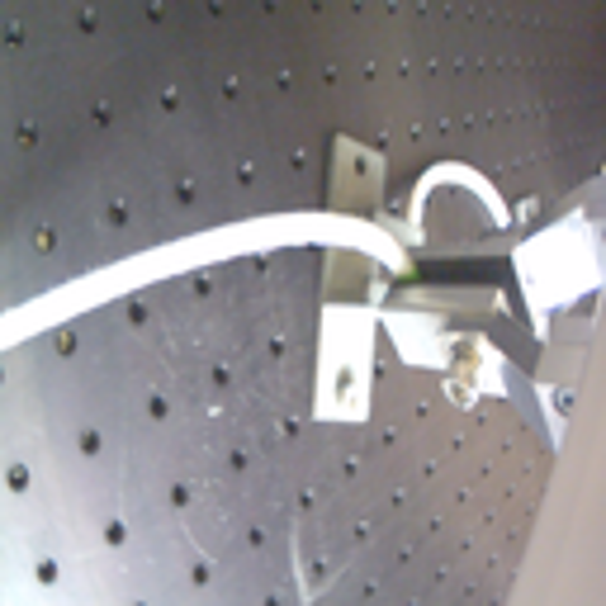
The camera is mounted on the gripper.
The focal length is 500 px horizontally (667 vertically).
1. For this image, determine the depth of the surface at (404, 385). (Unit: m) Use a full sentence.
Measured from the camera, the surface at (404, 385) is 0.226 m away.
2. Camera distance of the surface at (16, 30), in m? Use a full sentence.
Along the camera's viewing axis, the surface at (16, 30) is 0.134 m out.
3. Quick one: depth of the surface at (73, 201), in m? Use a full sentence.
The camera sees the surface at (73, 201) at a depth of 0.141 m.
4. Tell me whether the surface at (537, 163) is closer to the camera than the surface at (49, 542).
no
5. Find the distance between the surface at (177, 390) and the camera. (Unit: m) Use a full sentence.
The range from the camera to the surface at (177, 390) is 0.161 m.
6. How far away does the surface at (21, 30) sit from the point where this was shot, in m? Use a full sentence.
The depth of the surface at (21, 30) is 0.131 m.
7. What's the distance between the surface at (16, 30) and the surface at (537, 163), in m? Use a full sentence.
Between the surface at (16, 30) and the surface at (537, 163), the distance is 0.311 m.
